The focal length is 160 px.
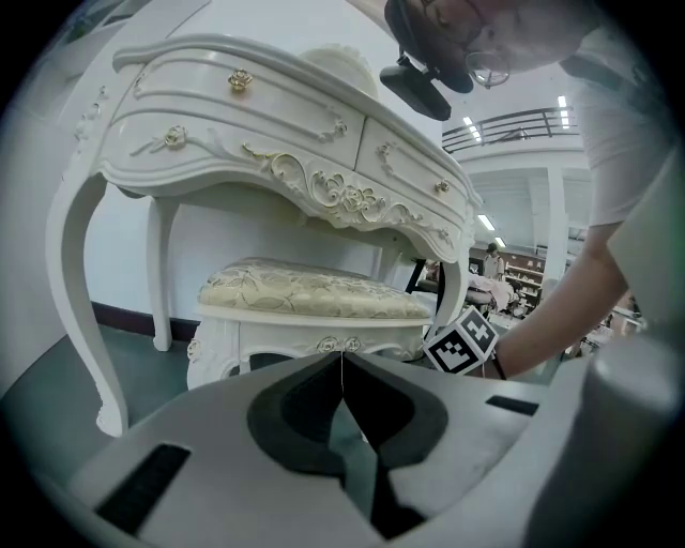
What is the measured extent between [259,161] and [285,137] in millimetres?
51

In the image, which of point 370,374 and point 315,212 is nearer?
point 370,374

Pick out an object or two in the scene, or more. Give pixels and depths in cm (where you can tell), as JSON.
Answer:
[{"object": "white carved stool", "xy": [310, 289]}, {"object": "ornate white dressing table", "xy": [267, 139], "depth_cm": 16.0}]

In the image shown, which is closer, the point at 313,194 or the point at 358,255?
the point at 313,194

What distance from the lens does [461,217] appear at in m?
0.358

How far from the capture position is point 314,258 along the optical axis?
66.4 cm

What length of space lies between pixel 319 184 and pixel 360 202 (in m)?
0.069

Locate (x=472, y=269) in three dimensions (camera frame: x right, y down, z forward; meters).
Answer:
(0.806, -0.027, 0.841)

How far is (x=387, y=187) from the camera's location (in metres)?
0.268

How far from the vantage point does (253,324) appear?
0.166m

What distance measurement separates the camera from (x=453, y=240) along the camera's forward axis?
1.160 feet

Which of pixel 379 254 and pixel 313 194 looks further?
pixel 379 254

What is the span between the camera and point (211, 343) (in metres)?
0.149

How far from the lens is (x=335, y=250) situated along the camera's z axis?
704 mm

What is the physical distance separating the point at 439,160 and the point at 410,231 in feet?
0.629

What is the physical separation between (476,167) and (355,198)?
3.283 m

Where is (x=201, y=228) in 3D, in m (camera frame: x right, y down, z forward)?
(-0.488, -0.157, 0.448)

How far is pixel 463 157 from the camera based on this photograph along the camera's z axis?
81.52 inches
